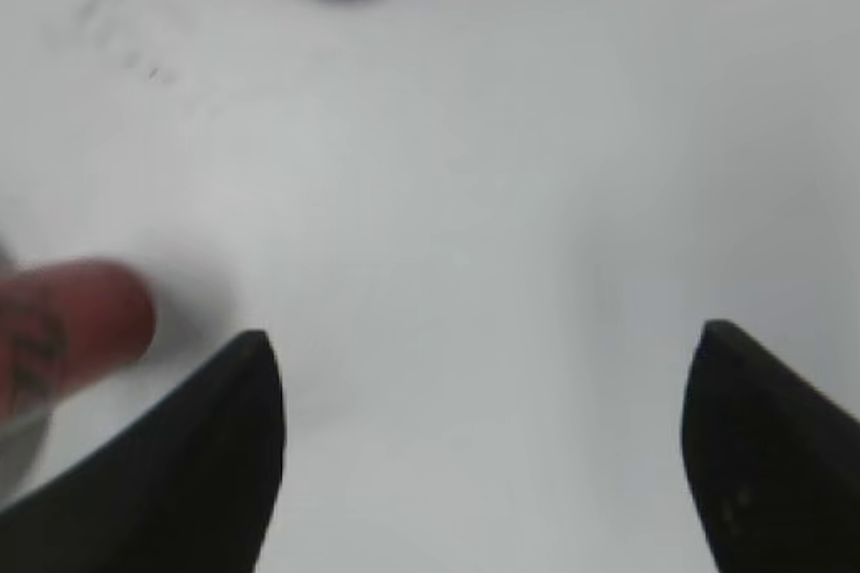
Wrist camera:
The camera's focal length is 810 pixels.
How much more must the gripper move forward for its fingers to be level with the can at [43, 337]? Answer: Approx. 0.151 metres
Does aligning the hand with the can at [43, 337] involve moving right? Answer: No
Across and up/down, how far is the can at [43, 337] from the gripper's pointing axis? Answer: 0.154 metres left and 0.082 metres down
